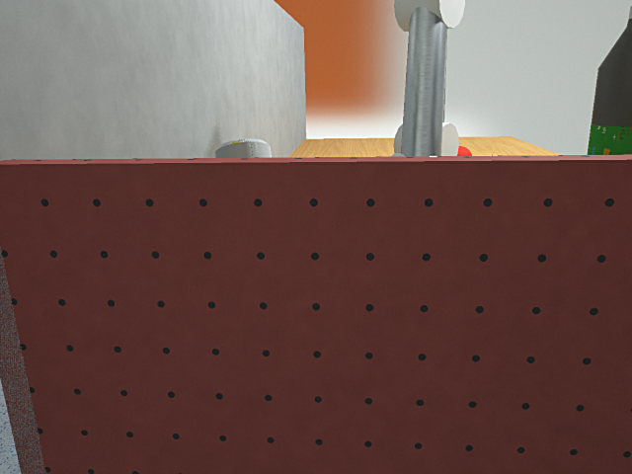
<question>The surface at x=624, y=133: more than 0.9 metres from the lens or not? Yes or no?</question>
<answer>No.</answer>
<question>Tell me the distance between the camera and the surface at x=228, y=155.</question>
<answer>Roughly 0.658 metres.</answer>
<question>For this image, determine the depth of the surface at x=9, y=440.</question>
<answer>Roughly 1.775 metres.</answer>
